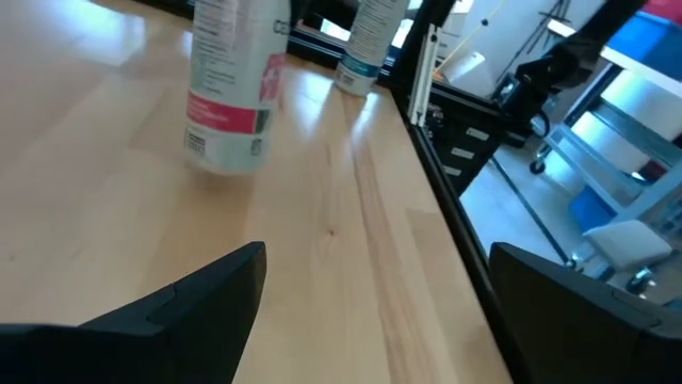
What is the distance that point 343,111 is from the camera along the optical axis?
43.9cm

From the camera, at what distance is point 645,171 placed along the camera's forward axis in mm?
2239

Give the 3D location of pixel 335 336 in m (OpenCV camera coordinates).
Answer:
(-0.005, 0.084, 0.205)

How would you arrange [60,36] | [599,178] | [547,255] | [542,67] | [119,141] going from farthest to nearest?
[599,178] → [547,255] → [542,67] → [60,36] → [119,141]

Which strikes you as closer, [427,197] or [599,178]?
[427,197]

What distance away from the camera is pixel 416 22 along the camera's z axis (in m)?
0.505

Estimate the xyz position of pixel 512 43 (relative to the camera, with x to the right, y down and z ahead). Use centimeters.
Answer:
(147.5, -133.8, 300.7)

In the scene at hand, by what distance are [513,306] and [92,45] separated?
0.419 meters

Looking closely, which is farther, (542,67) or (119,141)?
(542,67)

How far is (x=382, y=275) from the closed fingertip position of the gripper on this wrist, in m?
0.152

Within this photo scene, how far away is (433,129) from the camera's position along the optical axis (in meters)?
0.617

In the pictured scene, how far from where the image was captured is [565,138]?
247.1 centimetres

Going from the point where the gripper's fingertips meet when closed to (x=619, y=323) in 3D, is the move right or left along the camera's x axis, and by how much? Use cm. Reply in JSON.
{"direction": "right", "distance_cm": 3.9}

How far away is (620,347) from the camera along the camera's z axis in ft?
0.201

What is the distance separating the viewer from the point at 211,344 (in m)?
0.073

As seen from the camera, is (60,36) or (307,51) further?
(307,51)

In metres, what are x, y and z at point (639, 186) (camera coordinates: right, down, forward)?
(1.778, -0.056, 2.051)

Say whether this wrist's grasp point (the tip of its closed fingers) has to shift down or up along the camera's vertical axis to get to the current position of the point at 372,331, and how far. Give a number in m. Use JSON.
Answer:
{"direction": "down", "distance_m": 0.066}

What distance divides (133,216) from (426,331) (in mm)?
204

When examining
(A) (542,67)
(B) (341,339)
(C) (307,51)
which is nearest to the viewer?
(B) (341,339)

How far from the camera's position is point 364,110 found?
46.7cm

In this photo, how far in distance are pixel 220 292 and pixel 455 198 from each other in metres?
0.332

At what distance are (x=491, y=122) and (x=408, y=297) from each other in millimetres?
467

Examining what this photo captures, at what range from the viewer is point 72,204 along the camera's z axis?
0.203m

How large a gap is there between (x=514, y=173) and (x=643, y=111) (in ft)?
2.866

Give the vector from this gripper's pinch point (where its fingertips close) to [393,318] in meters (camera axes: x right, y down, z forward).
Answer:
(0.023, 0.063, 0.121)

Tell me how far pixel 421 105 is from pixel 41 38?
42.7cm
